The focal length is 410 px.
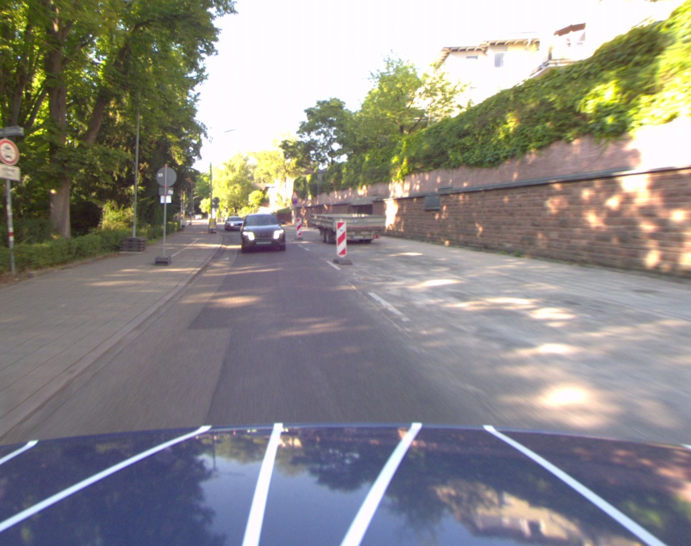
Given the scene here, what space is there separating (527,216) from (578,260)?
2.31 m

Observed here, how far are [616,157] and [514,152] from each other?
406cm

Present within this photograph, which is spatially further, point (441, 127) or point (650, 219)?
point (441, 127)

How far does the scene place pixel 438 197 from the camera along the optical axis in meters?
20.8

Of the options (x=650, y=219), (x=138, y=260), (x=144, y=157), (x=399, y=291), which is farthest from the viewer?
(x=144, y=157)

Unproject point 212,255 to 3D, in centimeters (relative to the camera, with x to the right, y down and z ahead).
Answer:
(-538, -70, 1575)

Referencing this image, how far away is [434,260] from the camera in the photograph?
1404cm

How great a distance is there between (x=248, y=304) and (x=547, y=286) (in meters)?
6.35

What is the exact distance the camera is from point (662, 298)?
848cm

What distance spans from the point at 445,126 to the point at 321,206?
22.6 meters

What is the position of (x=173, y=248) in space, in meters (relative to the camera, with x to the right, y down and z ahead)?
(-7.91, -1.07, 17.66)

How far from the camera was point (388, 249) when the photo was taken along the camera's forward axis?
58.6 ft

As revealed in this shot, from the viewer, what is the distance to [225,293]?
8.70m

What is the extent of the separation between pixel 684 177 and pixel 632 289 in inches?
94.4

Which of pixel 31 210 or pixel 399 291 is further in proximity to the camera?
pixel 31 210

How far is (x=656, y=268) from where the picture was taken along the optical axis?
9.86 m

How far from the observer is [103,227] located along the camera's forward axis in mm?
18261

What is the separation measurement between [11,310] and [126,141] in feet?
40.8

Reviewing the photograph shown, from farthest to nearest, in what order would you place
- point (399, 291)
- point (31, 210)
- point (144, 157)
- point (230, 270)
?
point (31, 210), point (144, 157), point (230, 270), point (399, 291)

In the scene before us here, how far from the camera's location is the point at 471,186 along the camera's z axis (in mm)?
17924

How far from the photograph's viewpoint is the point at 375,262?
13634mm

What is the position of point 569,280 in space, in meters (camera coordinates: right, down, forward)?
(4.88, 0.09, 10.23)
